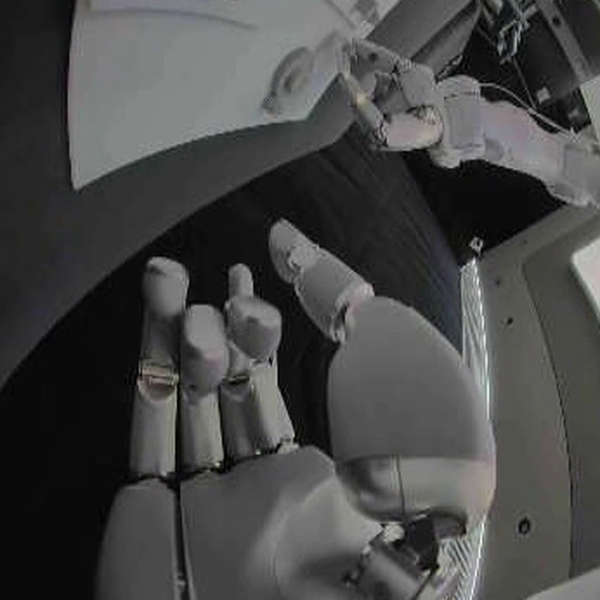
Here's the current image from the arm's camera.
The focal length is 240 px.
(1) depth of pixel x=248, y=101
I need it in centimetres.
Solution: Maybe 22.9 cm.
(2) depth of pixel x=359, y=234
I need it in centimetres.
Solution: Maybe 131.6 cm.
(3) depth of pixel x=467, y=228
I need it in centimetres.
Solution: Maybe 235.6 cm.
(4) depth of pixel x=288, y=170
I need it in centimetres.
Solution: Maybe 109.2 cm.
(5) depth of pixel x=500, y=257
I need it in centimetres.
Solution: Maybe 218.6 cm.
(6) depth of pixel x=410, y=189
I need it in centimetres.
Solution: Maybe 214.3 cm.
